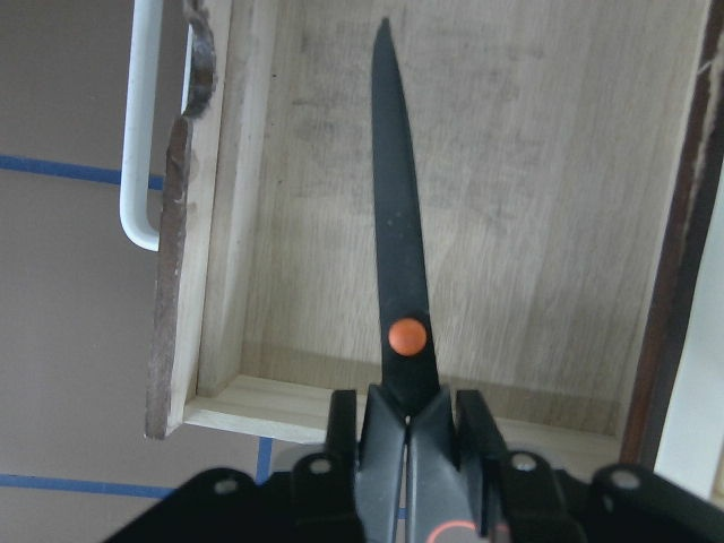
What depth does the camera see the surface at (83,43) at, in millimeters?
355 millimeters

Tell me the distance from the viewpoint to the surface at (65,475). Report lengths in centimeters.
39.1 centimeters

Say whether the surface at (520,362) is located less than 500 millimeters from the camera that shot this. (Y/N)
Y

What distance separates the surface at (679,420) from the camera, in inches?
7.8 inches

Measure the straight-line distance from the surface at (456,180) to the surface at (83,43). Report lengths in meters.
0.278 meters

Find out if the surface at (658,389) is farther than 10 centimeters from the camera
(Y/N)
Y

